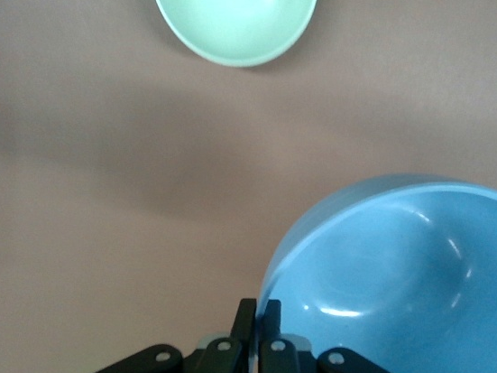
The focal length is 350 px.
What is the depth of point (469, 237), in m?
0.171
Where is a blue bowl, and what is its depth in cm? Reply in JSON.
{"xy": [426, 273], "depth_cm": 19.1}
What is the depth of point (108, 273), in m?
0.433
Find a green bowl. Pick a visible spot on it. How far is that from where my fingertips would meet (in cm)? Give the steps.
Where the fingertips would meet: pixel (259, 332), depth: about 16.4 cm
Green bowl: pixel (235, 22), depth: about 32.6 cm
Forward = object depth - fingertip depth = 32.6 - 16.4 = 16.2 cm
Right of the fingertips: about -3.2 cm
Down from the fingertips: about -22.9 cm
Total distance = sqrt(forward^2 + right^2 + down^2) = sqrt(16.2^2 + (-3.2)^2 + (-22.9)^2) = 28.2 cm
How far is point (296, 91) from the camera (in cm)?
37.1
